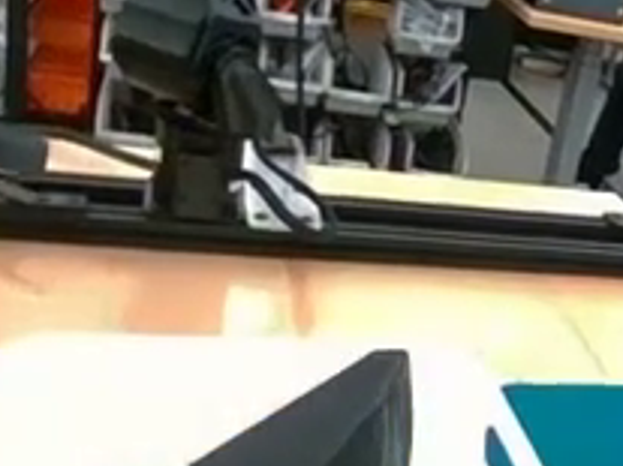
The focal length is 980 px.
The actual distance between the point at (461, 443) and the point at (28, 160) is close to 23.0 centimetres.
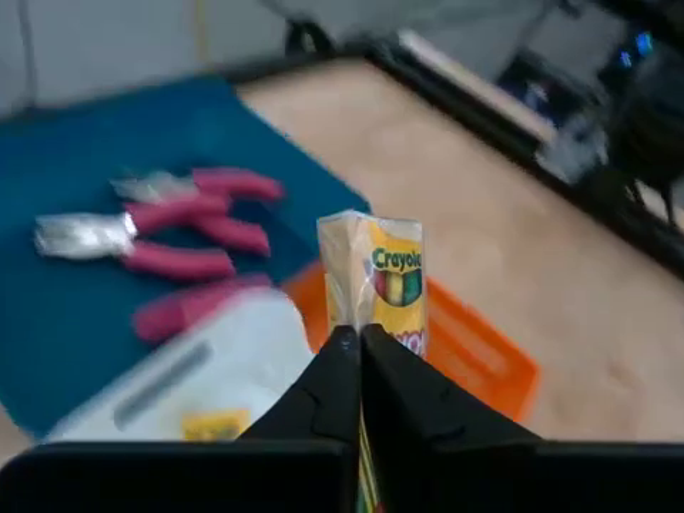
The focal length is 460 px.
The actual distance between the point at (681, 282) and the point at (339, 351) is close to 65.2 centimetres.
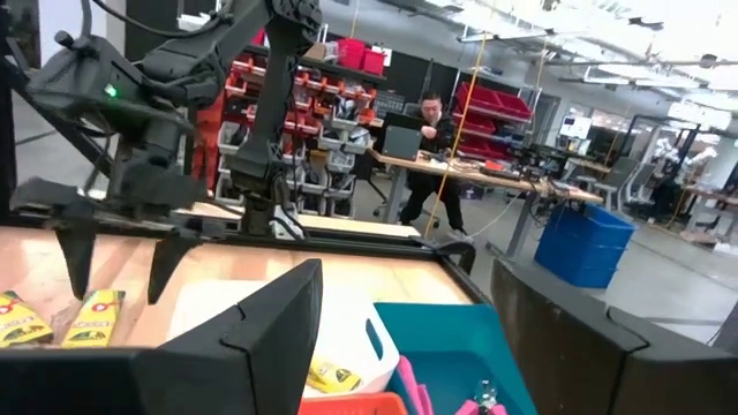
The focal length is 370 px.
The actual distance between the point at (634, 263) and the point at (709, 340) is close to 139.7 centimetres.
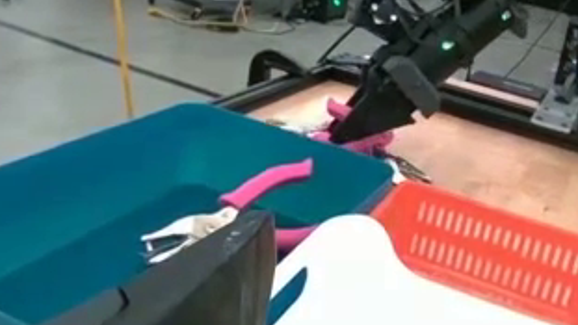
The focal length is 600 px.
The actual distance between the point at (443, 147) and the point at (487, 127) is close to 12.2 centimetres.
